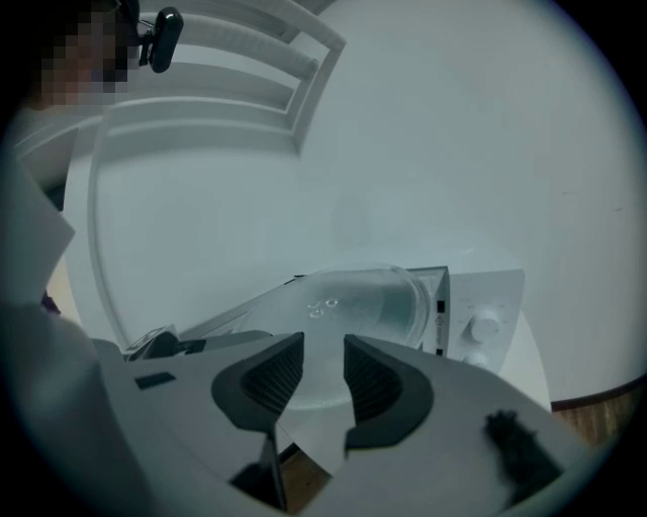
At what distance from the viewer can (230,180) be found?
0.529 meters

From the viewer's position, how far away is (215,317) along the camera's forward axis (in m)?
0.246

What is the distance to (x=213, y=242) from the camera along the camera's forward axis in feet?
1.569

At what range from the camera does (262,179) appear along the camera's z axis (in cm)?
62.8

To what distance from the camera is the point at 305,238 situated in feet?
2.513

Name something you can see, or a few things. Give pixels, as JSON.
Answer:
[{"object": "knob", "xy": [485, 324]}, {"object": "plate", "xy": [354, 304]}]

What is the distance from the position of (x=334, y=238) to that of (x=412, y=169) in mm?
471

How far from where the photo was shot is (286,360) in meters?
0.084

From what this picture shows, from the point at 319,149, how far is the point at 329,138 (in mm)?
73

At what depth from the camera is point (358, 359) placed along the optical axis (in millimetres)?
83

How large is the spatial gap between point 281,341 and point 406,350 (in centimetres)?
7.7

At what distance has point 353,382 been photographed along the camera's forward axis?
0.284 ft

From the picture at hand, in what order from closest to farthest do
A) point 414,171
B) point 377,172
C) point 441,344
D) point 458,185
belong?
point 441,344, point 458,185, point 414,171, point 377,172

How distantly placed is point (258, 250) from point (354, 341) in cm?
58.8

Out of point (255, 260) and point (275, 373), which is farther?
point (255, 260)

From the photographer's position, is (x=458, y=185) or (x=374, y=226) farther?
(x=374, y=226)

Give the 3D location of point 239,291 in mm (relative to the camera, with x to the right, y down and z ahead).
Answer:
(-324, 124, 526)

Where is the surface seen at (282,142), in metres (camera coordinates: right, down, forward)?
(-0.237, -0.645, 0.717)
